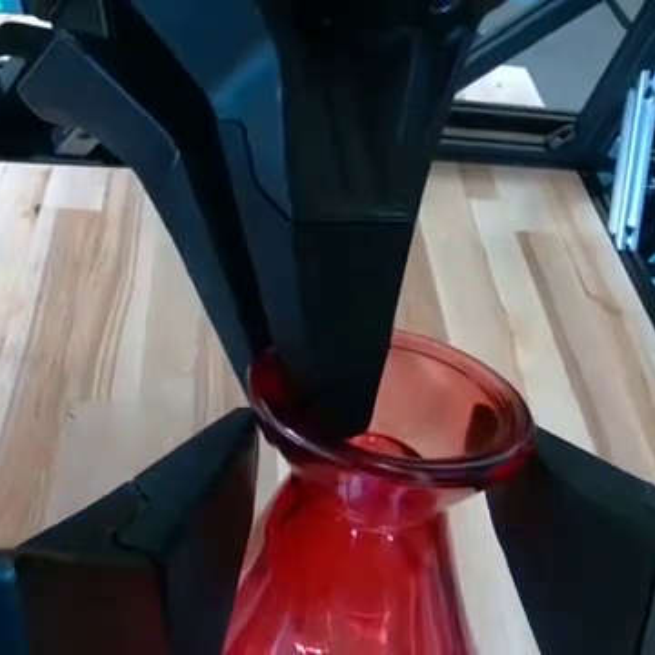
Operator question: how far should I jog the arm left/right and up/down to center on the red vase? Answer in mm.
left 6 millimetres / down 9 millimetres

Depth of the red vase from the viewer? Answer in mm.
around 87 millimetres

